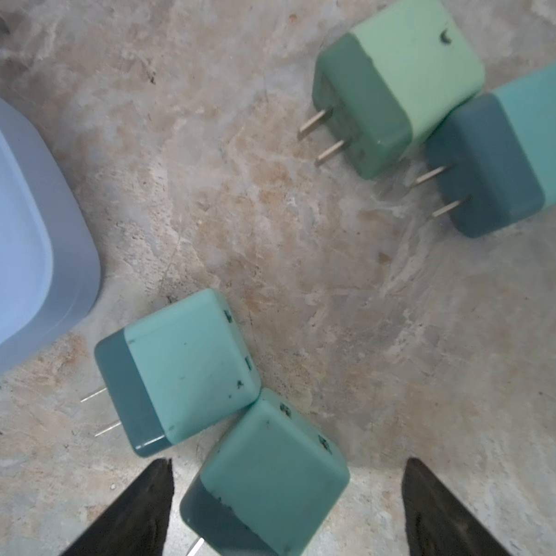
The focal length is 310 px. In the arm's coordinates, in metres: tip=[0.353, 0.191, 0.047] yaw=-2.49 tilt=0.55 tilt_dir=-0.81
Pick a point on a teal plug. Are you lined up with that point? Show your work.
Teal plug: pixel (176, 367)
Where the gripper would land: (277, 462)
Error right in the picture ≈ -0.034 m
Error up in the picture ≈ 0.030 m
Picture right, in the arm's axes = (cos(yaw), sin(yaw)) = (cos(-2.49), sin(-2.49)) = (-0.795, -0.606)
Picture up, in the arm's axes = (-sin(yaw), cos(yaw)) = (0.606, -0.795)
Move = error right × picture right + error up × picture up = -0.034 × (-0.795, -0.606) + 0.030 × (0.606, -0.795) = (0.045, -0.003) m
Goal = tip + move = (0.353, 0.191) + (0.045, -0.003) = (0.398, 0.188) m
Distance to move = √(0.045² + (-0.003)²) = 0.045 m
Lined up (within 0.02 m)? 0.045 ≥ 0.02, so no
